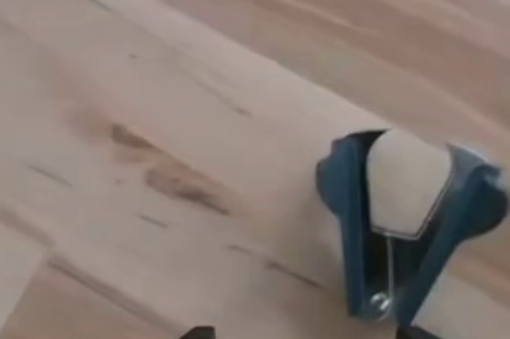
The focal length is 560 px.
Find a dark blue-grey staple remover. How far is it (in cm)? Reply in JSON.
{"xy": [415, 197], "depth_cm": 17.2}
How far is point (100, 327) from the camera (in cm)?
18.1
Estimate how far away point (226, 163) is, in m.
0.181
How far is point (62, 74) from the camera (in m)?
0.194
